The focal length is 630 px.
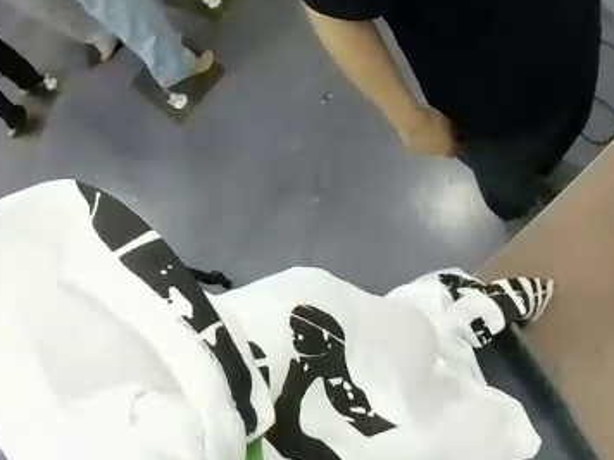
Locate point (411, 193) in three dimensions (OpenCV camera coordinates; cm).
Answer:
(31.3, -10.9, 185.1)

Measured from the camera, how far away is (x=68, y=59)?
272.5 cm

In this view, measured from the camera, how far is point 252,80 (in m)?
2.227

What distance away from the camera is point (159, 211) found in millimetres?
2218

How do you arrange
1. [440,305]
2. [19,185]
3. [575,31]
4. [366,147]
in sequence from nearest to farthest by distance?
[440,305], [575,31], [366,147], [19,185]

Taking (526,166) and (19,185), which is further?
(19,185)

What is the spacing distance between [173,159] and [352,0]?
5.482 ft

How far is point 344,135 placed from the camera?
200.4 cm

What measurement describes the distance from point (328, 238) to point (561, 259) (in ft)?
3.817

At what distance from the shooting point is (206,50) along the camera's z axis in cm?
232.0

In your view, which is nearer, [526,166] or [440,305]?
[440,305]

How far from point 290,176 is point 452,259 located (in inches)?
24.00

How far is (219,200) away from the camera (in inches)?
83.50

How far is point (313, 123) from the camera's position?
206.7cm

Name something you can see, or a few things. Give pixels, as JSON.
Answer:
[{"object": "white shirt", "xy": [121, 355]}]

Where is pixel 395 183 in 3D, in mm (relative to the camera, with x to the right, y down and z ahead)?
(271, -142, 1880)

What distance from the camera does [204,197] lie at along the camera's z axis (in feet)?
7.069

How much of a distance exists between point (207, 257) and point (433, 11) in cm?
146.1
